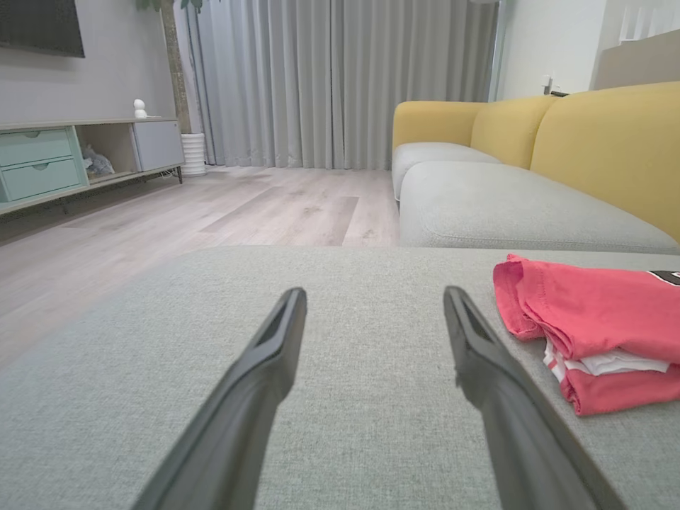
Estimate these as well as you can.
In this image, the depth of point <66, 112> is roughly 2.23 m.
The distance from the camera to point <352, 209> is 2.17 m.
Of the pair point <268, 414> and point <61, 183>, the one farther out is point <61, 183>.
